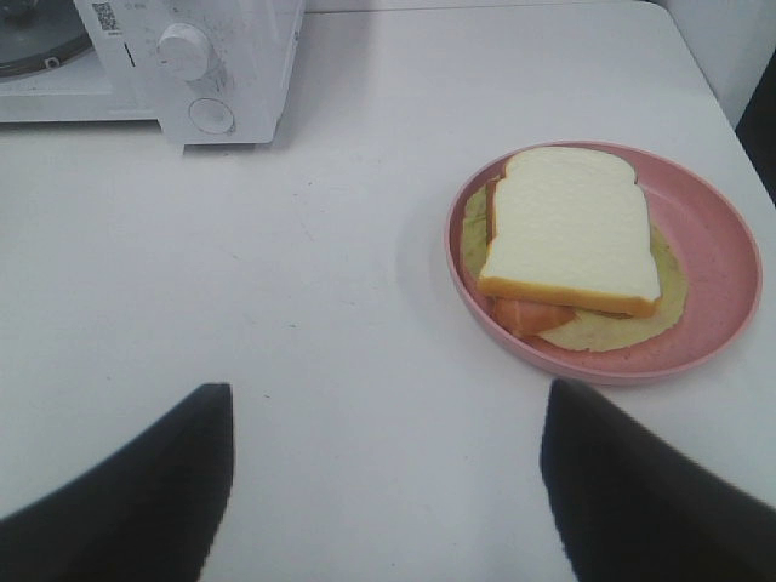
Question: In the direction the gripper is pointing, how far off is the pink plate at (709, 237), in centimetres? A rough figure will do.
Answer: Roughly 31 centimetres.

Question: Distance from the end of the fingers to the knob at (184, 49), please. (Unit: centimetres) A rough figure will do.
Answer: Roughly 40 centimetres.

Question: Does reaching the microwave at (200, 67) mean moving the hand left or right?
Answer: Left.

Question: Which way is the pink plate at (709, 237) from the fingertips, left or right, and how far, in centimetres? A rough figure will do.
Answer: 24 centimetres right.

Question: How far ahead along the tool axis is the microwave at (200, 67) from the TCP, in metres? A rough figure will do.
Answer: Roughly 0.37 metres.

